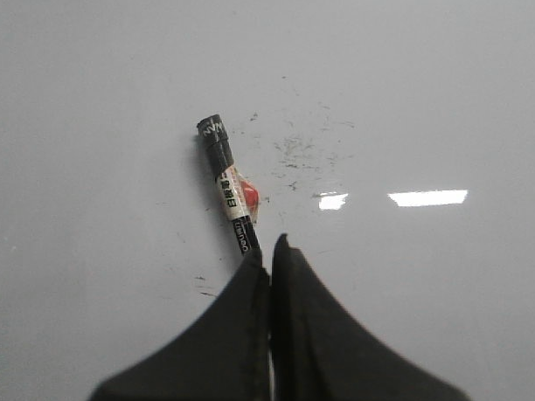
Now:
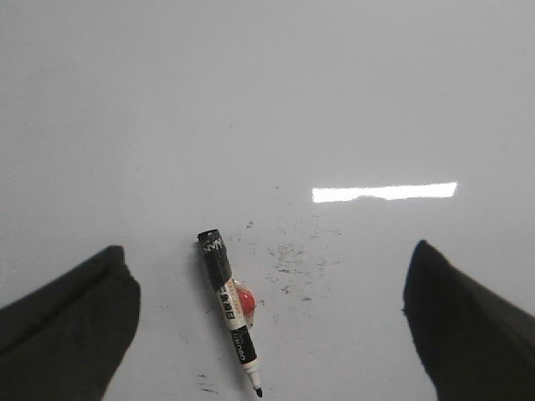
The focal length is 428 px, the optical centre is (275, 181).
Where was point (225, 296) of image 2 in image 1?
[227, 183]
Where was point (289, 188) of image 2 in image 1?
[297, 78]
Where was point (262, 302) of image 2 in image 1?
[267, 199]
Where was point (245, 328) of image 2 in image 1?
[247, 218]
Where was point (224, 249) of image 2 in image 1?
[225, 134]
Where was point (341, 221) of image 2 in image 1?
[354, 113]
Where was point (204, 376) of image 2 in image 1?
[202, 279]
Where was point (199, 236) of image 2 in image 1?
[199, 124]
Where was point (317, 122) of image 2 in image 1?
[328, 9]
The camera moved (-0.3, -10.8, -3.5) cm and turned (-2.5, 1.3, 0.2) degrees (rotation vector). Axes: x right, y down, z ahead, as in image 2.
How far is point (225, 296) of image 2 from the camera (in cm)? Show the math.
In image 1: (227, 183)
Lens distortion: small
Without the rotation = (227, 183) rotated by (2.5, -1.3, -0.2) degrees = (217, 164)
Shift in y = 164 - 296 = -132 px
Pixels from centre = 164 - 181 = -17 px
Depth = (focal length * move down - pixels from centre * move ahead) / shift = (428 * (-10.8) - (-17) * (-3.5)) / (-132) = (-4622.4 - 59.5) / (-132) = -4681.9 / (-132) = 35.5 cm
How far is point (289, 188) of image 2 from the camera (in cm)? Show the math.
In image 1: (297, 78)
Lens distortion: small
Without the rotation = (297, 78) rotated by (2.5, -1.3, -0.2) degrees = (287, 58)
Shift in y = 58 - 188 = -130 px
Pixels from centre = 58 - 181 = -123 px
Depth = (focal length * move down - pixels from centre * move ahead) / shift = (428 * (-10.8) - (-123) * (-3.5)) / (-130) = (-4622.4 - 430.5) / (-130) = -5052.9 / (-130) = 38.9 cm
